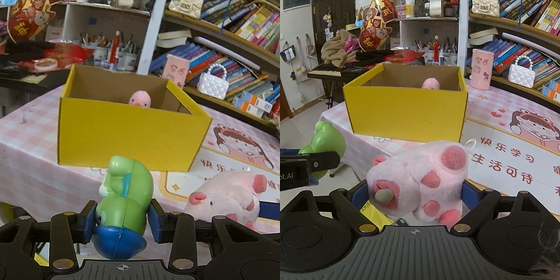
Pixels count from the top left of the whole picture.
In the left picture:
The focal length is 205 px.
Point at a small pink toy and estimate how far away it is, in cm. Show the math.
Pixel: (139, 99)
Edge pixels: (130, 96), (151, 101)
Apparent size = √((151 - 130)² + (101 - 96)²) = 22 px
Real size ≈ 4.5 cm
Depth = focal length · real size / apparent size = 205 · 4.5 / 22 = 41.9 cm
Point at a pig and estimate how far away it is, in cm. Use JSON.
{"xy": [227, 196], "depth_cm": 17.6}
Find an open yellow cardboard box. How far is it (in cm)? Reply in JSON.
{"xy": [131, 136], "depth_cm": 30.9}
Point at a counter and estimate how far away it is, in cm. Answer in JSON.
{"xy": [19, 163], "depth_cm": 34.6}
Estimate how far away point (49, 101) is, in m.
0.510
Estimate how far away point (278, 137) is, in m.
0.715
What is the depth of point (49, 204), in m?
0.380
